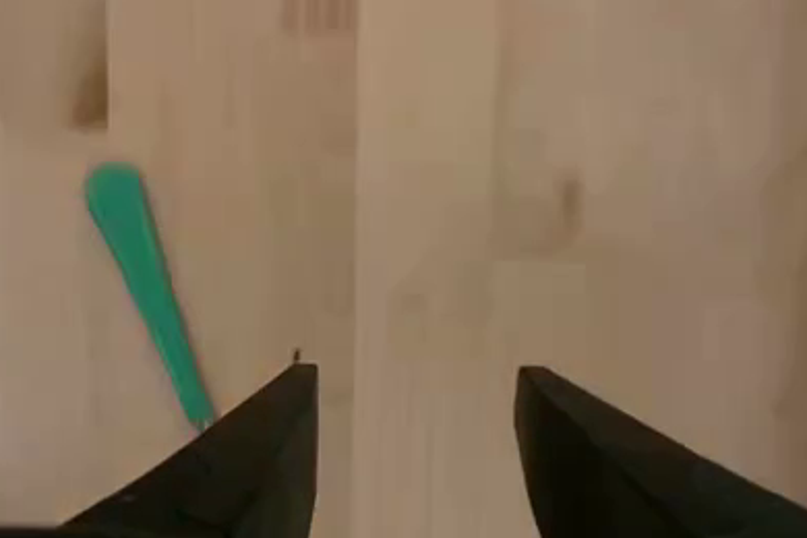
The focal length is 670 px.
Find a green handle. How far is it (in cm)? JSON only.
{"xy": [116, 193], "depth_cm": 24.7}
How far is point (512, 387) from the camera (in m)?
0.23
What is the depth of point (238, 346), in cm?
24.7
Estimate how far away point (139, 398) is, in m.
0.26
